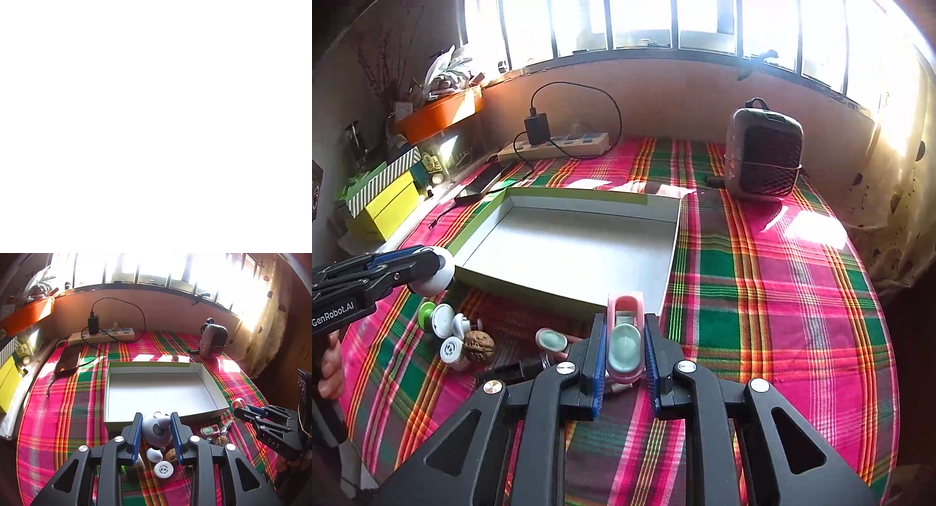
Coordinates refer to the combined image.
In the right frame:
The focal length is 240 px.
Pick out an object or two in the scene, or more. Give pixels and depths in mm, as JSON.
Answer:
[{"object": "pink clip", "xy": [624, 342], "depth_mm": 103}, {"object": "box", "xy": [670, 249], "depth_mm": 244}]

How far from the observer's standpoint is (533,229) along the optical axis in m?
0.283

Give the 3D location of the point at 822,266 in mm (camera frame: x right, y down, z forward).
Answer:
(240, 6, 215)

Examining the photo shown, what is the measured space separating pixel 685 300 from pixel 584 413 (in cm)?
15.7

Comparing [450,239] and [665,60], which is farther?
[665,60]

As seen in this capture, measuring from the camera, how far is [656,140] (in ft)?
1.592

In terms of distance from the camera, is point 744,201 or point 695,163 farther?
point 695,163

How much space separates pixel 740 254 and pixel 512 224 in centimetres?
28.3

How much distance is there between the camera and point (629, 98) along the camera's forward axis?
1.458 feet

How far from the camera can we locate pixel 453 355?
0.154 m

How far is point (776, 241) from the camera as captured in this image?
248 mm

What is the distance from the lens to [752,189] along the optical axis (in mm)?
283

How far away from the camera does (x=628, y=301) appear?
119 millimetres

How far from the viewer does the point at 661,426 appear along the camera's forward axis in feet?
0.440

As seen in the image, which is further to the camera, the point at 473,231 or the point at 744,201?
the point at 744,201

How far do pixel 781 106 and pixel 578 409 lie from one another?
1.952 feet

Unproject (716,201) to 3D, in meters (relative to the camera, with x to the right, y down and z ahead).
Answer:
(0.130, -0.082, 0.306)
